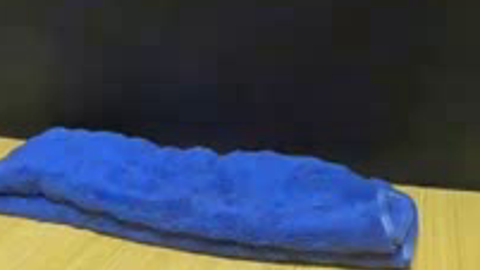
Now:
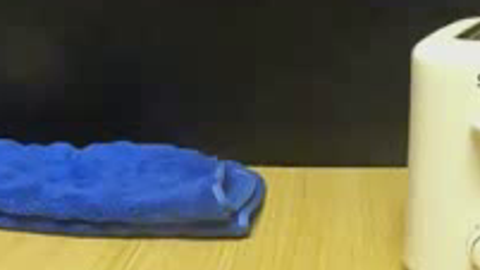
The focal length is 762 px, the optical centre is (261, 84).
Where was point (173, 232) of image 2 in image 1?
[331, 261]
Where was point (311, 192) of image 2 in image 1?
[468, 221]
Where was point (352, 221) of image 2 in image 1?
out of view
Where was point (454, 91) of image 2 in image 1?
out of view
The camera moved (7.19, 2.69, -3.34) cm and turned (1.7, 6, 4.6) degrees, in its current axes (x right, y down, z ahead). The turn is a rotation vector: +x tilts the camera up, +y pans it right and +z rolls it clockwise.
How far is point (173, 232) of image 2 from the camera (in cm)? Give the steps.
In image 1: (331, 261)
Lens distortion: too large to triangulate
Depth by eye ≈ 55.6 cm
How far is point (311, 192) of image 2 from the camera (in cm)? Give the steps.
In image 1: (468, 221)
Lens distortion: too large to triangulate
Depth by eye ≈ 64.4 cm
